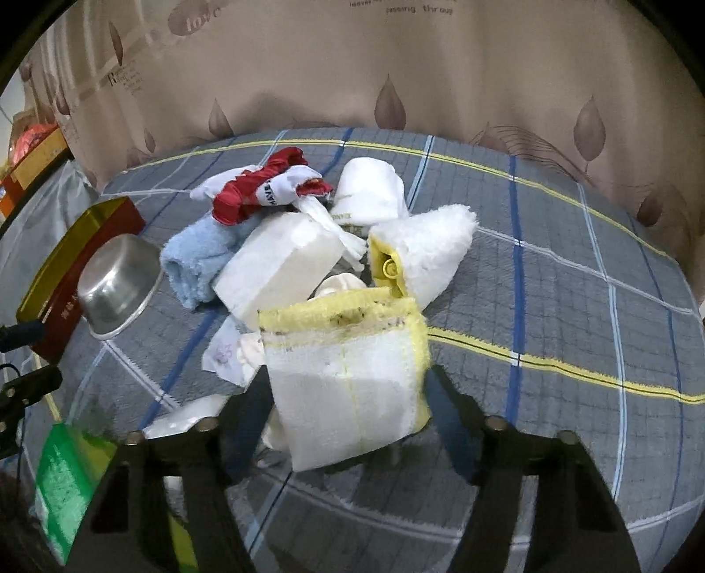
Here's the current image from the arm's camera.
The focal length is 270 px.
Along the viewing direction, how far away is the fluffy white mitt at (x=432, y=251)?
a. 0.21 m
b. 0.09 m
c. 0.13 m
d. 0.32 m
c
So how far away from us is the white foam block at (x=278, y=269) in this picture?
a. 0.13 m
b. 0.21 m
a
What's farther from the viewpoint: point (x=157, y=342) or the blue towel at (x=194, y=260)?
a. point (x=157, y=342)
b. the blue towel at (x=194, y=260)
a
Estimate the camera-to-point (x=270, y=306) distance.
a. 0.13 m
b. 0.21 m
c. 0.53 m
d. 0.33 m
a
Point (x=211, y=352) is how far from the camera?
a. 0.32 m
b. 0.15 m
b
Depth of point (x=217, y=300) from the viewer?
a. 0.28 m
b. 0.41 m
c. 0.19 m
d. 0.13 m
c
